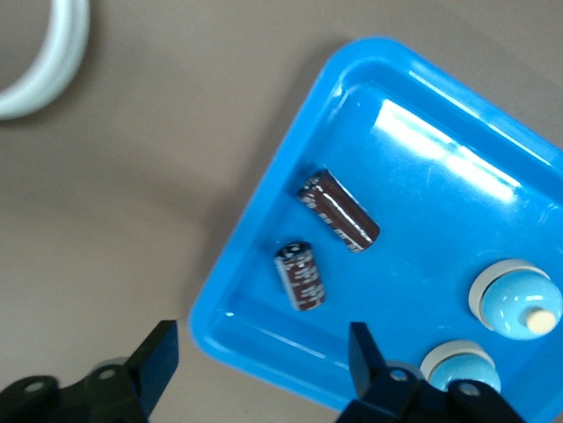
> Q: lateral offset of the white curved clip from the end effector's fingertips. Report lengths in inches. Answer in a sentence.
Measured sideways from the fingers, the position of the white curved clip is 5 inches left.
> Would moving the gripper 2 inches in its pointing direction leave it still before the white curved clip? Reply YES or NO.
YES
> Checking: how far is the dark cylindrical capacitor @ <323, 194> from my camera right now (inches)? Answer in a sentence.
In this image, the depth of the dark cylindrical capacitor @ <323, 194> is roughly 9 inches.
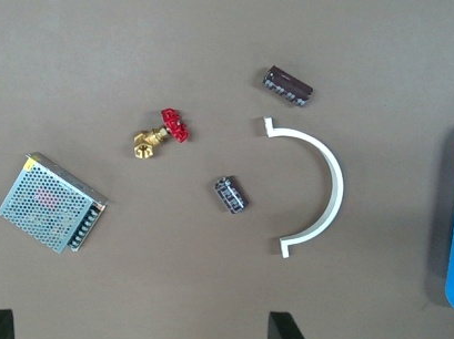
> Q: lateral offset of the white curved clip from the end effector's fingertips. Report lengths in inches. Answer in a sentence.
Measured sideways from the fingers, the position of the white curved clip is 6 inches right.
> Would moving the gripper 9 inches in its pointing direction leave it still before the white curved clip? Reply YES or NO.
YES
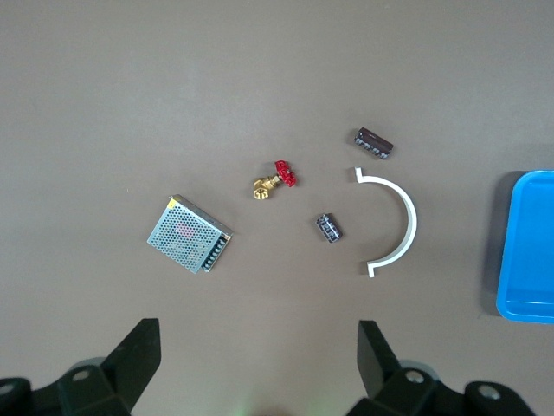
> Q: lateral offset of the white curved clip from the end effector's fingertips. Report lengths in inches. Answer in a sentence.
Measured sideways from the fingers, the position of the white curved clip is 6 inches right.
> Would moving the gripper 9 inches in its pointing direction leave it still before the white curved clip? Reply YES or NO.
YES
